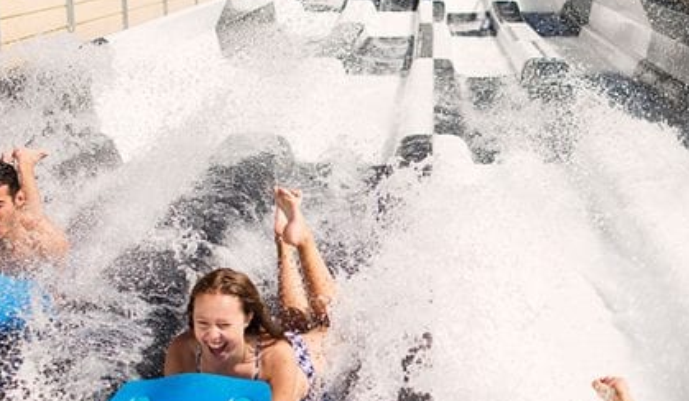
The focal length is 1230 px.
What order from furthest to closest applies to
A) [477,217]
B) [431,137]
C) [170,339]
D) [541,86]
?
1. [541,86]
2. [431,137]
3. [477,217]
4. [170,339]

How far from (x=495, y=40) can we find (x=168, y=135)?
3.64 metres

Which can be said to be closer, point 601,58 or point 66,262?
point 66,262

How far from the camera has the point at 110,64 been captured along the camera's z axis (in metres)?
5.82

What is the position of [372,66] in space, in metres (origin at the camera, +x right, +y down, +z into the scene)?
(0.18, -0.85, 7.77)

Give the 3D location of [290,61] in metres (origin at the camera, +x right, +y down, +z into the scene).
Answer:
(-0.35, -0.89, 7.97)

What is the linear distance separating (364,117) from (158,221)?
82.0 inches

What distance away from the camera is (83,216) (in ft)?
14.8

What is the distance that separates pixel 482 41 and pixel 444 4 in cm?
99

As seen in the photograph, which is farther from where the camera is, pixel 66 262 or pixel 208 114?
pixel 208 114

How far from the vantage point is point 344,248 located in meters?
4.06

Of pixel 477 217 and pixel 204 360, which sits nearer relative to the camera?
pixel 204 360

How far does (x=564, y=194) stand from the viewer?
487 centimetres

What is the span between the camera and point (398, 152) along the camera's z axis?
5269 millimetres

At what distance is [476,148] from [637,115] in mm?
1111

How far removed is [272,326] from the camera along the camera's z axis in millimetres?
2835

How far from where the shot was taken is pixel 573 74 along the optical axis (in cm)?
735

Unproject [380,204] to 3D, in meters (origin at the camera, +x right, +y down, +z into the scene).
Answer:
(0.14, 0.02, 4.56)

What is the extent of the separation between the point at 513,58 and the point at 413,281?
4780 millimetres

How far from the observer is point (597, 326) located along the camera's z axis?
3.47m

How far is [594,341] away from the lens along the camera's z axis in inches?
132

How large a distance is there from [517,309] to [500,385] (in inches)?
25.0

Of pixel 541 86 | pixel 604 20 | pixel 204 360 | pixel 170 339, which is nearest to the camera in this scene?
pixel 204 360
